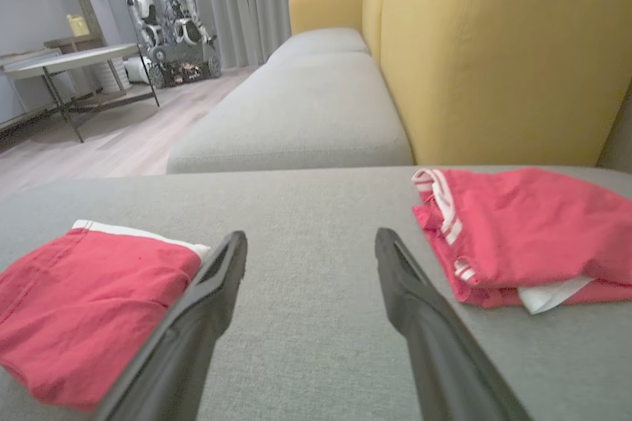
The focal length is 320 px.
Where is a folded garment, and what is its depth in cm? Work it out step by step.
Pixel: (79, 297)
Opposite edges: (17, 379), (132, 228)
Size in the image = sqrt((132 - 17)^2 + (379 - 228)^2) = 190 px
Actual size ≈ 14.9 cm
Distance from the camera = focal length * actual size / size in the image = 320 * 14.9 / 190 = 25.1 cm
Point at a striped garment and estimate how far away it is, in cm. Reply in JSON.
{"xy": [539, 234], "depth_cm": 28.0}
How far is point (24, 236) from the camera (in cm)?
42.2
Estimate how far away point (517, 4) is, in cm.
43.9
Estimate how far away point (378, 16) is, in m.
1.450
